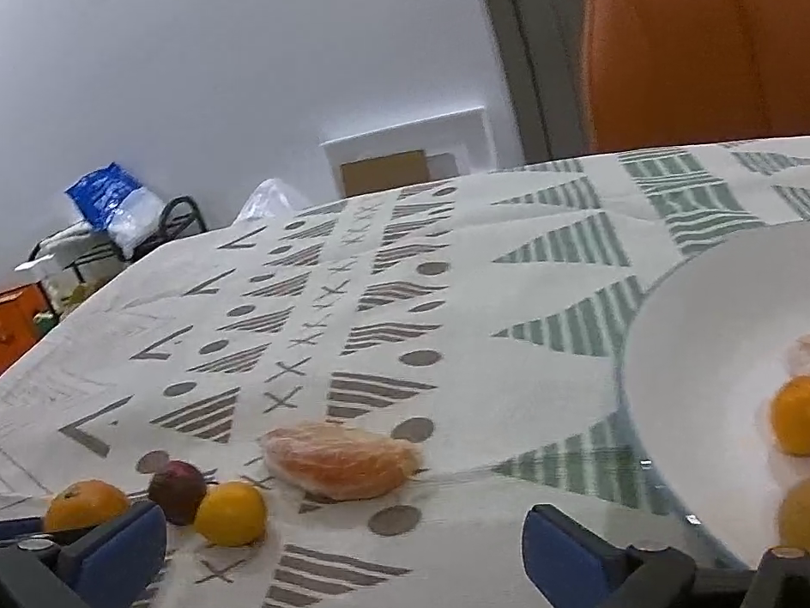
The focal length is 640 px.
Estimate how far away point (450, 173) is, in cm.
166.4
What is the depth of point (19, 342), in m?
2.340
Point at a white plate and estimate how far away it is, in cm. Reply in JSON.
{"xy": [702, 365], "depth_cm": 20.0}
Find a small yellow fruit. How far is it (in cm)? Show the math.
Position in the image: (230, 516)
Endpoints: (230, 482), (230, 546)
Apparent size = 546 - 482 = 64 px
Physical size ≈ 2.4 cm
Depth = focal length · physical size / apparent size = 640 · 2.4 / 64 = 24.0 cm
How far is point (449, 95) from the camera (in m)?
1.577
